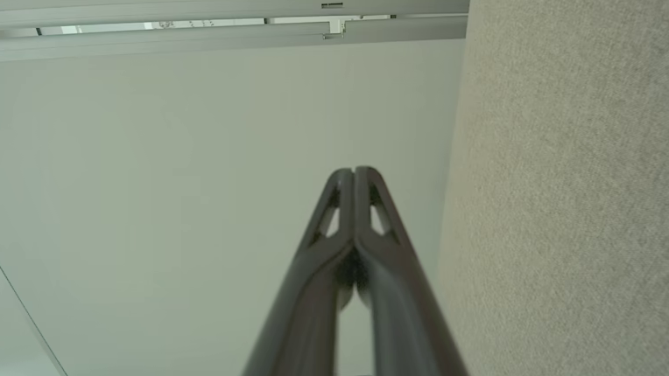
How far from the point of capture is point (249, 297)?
1.006 m

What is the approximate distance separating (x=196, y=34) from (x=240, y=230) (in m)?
0.400

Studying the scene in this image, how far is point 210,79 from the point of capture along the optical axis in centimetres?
71.3

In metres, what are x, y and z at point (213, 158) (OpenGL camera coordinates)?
(-0.222, 0.055, -0.793)

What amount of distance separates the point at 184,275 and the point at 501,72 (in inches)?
32.33

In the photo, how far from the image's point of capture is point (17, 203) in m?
0.808

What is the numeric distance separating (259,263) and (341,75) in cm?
45.3

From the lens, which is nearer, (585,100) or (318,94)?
(585,100)

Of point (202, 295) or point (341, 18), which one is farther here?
point (202, 295)

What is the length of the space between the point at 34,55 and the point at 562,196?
29.44 inches

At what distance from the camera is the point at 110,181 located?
799 millimetres

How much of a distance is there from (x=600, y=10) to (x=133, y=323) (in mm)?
1083

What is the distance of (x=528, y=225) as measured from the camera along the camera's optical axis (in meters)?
0.275

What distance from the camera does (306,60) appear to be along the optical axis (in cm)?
70.7

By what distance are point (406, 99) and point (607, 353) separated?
1.979ft

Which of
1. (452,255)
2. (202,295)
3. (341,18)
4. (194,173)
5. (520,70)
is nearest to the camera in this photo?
(520,70)

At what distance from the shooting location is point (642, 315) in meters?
0.181

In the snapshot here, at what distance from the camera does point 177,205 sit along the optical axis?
0.842 m

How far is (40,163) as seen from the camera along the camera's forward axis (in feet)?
2.512

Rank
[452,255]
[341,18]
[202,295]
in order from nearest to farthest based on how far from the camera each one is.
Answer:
[452,255] < [341,18] < [202,295]

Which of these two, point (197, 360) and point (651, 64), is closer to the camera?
point (651, 64)

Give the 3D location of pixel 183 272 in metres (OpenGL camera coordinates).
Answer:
(-0.319, -0.177, -0.938)

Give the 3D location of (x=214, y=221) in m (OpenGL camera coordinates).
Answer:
(-0.237, -0.065, -0.872)
